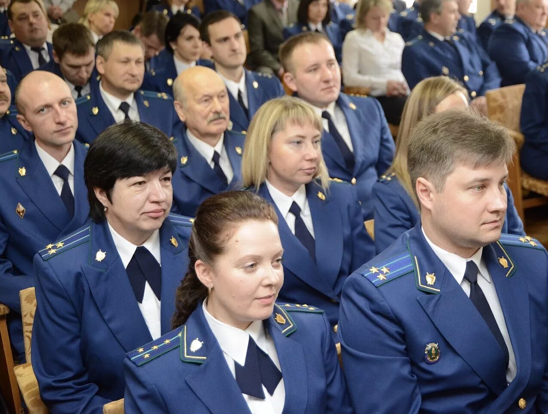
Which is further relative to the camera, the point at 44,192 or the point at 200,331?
the point at 44,192

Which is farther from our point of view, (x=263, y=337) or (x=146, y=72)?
(x=146, y=72)

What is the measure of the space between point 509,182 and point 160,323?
246cm

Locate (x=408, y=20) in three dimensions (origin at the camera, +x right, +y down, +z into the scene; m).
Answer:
(1.35, -1.85, 6.73)

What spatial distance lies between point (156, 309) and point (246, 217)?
1.95ft

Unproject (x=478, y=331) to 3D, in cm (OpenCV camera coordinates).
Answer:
(48, 29, 158)

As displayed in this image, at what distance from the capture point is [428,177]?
64.5 inches

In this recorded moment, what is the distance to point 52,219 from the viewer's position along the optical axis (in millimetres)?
2619

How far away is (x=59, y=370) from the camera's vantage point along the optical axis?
6.16 ft

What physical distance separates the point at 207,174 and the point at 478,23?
5727 millimetres

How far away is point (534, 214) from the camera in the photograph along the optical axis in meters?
4.40

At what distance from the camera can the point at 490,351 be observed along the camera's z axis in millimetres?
1575

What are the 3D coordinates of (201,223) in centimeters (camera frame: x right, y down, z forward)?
(-17, 4, 160)

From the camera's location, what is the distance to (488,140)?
1.57 meters

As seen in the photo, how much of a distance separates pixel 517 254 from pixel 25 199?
1.81 meters

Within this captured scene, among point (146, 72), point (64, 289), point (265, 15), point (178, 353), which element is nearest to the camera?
point (178, 353)

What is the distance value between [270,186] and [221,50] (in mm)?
1888

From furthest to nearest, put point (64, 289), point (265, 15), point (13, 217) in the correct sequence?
point (265, 15) > point (13, 217) > point (64, 289)

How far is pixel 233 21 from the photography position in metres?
4.20

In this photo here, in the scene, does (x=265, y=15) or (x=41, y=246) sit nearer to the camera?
(x=41, y=246)

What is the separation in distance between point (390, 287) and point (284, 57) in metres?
2.04

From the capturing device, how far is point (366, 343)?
158cm

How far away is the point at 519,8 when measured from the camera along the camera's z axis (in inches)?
225
